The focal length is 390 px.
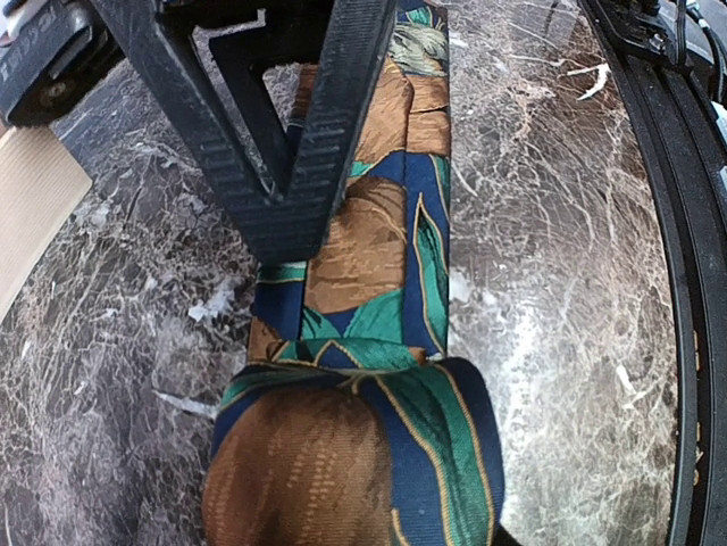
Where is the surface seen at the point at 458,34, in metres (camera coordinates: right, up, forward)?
(0.061, 0.140, 0.193)

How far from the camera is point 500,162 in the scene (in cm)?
14.8

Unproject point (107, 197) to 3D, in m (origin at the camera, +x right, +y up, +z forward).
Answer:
(-0.115, 0.036, 0.155)

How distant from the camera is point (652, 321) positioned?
11.4cm

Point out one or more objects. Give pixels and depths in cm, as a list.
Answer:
- roll (341,455): 5.7 cm

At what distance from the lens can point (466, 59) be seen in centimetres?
18.0

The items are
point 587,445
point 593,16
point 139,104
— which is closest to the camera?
point 587,445

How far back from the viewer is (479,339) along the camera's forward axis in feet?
0.387

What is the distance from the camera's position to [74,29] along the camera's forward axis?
0.078 metres

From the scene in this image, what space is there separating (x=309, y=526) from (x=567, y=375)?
96 mm

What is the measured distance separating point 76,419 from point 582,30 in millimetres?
351

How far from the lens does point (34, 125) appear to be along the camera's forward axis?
0.337ft

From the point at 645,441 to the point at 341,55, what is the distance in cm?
14.3

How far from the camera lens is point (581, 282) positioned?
4.86 inches

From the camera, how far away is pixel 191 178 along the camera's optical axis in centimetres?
15.4

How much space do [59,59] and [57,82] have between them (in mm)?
11

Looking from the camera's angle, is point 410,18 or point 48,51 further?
point 410,18

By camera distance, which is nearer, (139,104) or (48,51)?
(48,51)
